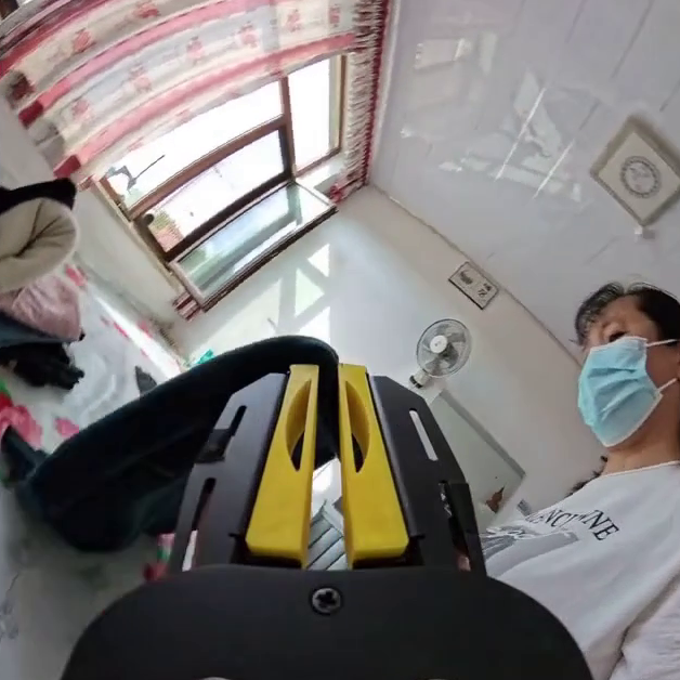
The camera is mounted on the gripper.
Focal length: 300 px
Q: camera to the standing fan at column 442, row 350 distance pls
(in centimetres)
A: 218.5 centimetres.
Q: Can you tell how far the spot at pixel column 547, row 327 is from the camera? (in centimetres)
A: 255.3 centimetres.
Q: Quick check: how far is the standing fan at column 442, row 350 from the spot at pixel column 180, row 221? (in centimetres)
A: 225.2 centimetres.
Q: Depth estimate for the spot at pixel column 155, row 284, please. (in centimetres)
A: 208.7 centimetres.
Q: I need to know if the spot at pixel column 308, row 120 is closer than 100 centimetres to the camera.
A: No.
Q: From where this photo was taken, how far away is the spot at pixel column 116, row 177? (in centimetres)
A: 145.2 centimetres.
